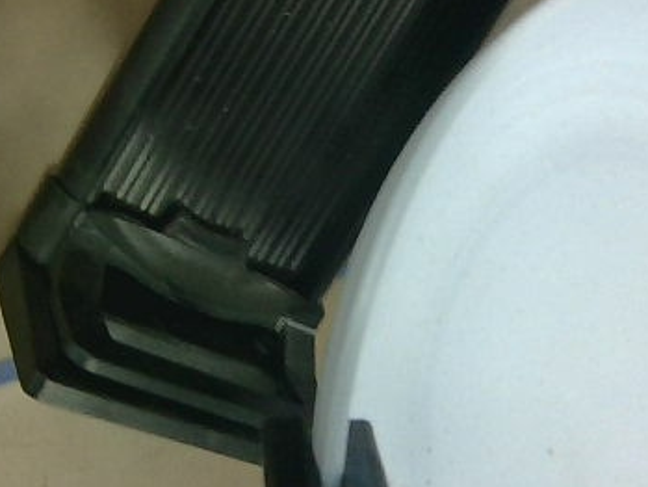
[request] Could you estimate how far pixel (530, 233) is from the camera? (in m) Digits only.
[reply] 0.190
[request] Report the depth value at pixel (45, 36). (in m) Digits only.
[reply] 0.260
[request] How far from the camera would you say pixel (426, 469) is? (in m) Digits only.
[reply] 0.182
[request] Estimate how far from the lens pixel (563, 434) is. (in m) Digits only.
[reply] 0.205
